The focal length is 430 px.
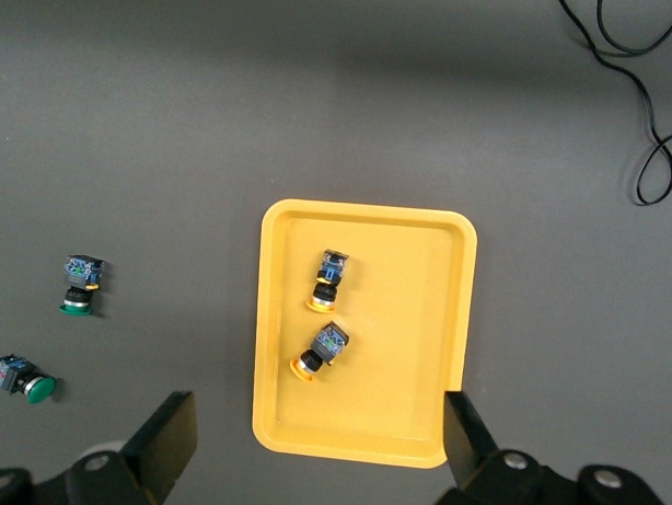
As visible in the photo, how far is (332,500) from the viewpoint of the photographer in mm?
594

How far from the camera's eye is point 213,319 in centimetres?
58.2

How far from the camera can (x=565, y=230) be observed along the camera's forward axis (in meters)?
0.527

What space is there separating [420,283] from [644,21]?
40.6cm

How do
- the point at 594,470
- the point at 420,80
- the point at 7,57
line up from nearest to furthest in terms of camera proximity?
the point at 594,470 < the point at 420,80 < the point at 7,57

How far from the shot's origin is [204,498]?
0.612 m

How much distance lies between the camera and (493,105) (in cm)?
52.0

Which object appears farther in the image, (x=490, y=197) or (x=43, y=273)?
(x=43, y=273)

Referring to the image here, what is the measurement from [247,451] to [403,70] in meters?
0.556

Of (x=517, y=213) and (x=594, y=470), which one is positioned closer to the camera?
(x=594, y=470)

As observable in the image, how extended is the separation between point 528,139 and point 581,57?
0.113 metres

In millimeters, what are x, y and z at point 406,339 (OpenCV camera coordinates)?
(93, 114, 559)

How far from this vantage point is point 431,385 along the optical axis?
0.561 m

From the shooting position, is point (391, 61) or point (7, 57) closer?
point (391, 61)

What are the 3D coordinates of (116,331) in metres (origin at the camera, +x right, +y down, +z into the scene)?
(-0.311, 0.112, 0.597)

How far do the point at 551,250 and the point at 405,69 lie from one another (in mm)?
291

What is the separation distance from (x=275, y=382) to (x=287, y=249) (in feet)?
0.601

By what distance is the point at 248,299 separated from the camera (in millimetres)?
575

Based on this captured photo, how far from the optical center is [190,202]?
568 millimetres

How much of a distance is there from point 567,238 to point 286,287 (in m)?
0.365

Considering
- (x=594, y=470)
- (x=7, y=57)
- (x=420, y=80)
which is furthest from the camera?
(x=7, y=57)

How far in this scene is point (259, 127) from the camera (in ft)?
1.803

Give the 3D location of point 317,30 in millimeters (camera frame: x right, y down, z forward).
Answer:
(-23, -279, 531)
